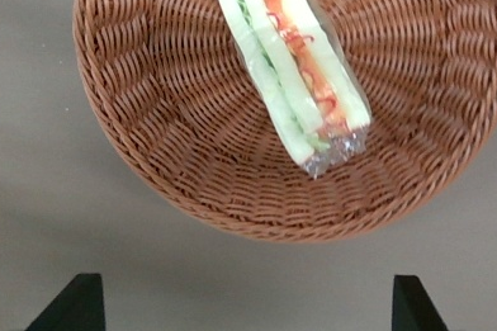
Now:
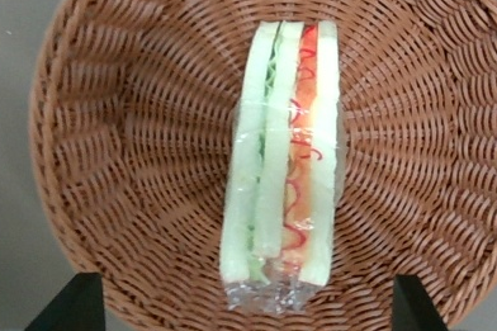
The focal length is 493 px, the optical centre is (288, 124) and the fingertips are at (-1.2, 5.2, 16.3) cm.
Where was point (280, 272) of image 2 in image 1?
[333, 134]
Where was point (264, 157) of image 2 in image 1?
[274, 66]
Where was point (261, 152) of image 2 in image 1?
[270, 64]
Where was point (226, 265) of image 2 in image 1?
[293, 152]
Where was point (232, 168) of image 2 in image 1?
[256, 87]
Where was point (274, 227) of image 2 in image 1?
[309, 108]
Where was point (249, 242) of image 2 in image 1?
[299, 128]
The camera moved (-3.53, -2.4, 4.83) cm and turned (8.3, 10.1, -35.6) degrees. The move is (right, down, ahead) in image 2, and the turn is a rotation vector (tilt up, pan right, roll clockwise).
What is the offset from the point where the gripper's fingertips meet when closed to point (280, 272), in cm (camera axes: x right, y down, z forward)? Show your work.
Same point in image 1: (333, 134)
Lens distortion: small
With the camera's turn undone = (333, 134) rotated by (-8.3, -10.1, 35.6) degrees = (215, 200)
Disparity in y = 200 − 272 = -72 px
Pixels from centre = 200 − 124 = 76 px
Depth = (focal length × move down − pixels from centre × move ahead) ÷ disparity = (493 × (-2.4) − 76 × 4.83) ÷ (-72) = (-1183.2 − 367.08) ÷ (-72) = -1550.28 ÷ (-72) = 21.5 cm
Right of the camera = (x − centre x) × depth ÷ focal length = (280 − 288) × 21.5 ÷ 493 = -0.3 cm
Down from the camera = (y − centre y) × depth ÷ focal length = (272 − 124) × 21.5 ÷ 493 = 6.5 cm
From the fingertips = (right, down, depth) − fingertips = (-0.3, 6.5, 21.5) − (-1.2, 5.2, 16.3) = (0.9, 1.3, 5.2) cm
Between the fingers? no
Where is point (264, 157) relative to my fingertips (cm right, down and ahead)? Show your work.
Same point in image 1: (274, 66)
Lens distortion: small
With the camera's turn undone = (274, 66) rotated by (-8.3, -10.1, 35.6) degrees = (207, 109)
Disparity in x = 207 − 264 = -57 px
Pixels from centre = 207 − 288 = -81 px
Depth = (focal length × move right − pixels from centre × move ahead) ÷ disparity = (493 × (-3.53) − (-81) × 4.83) ÷ (-57) = (-1740.29 − (-391.23)) ÷ (-57) = -1349.06 ÷ (-57) = 23.7 cm
Right of the camera = (x − centre x) × depth ÷ focal length = (264 − 288) × 23.7 ÷ 493 = -1.2 cm
Down from the camera = (y − centre y) × depth ÷ focal length = (157 − 124) × 23.7 ÷ 493 = 1.6 cm
From the fingertips = (right, down, depth) − fingertips = (-1.2, 1.6, 23.7) − (-1.2, 5.2, 16.3) = (0.0, -3.6, 7.4) cm
Between the fingers? no
